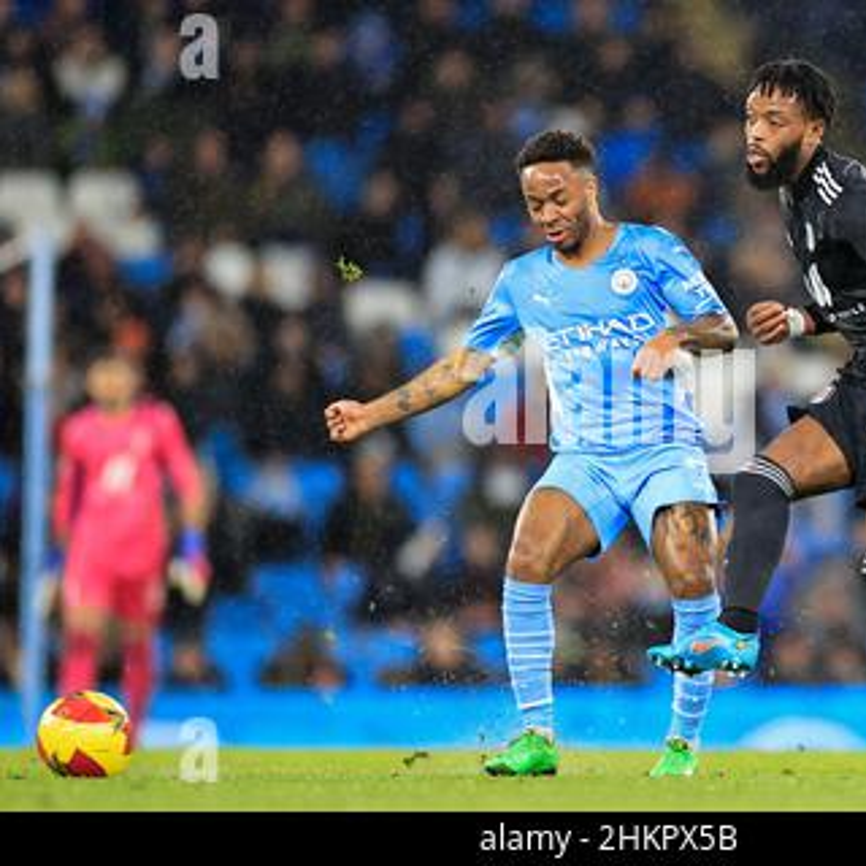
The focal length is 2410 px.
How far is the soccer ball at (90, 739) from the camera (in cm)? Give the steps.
Endpoints: (35, 734), (132, 734)
Real span ~ 27.1 cm
Span in the image = 132 - 35 = 97 px
Depth = focal length * real span / span in the image = 2410 * 27.1 / 97 = 673.3 cm
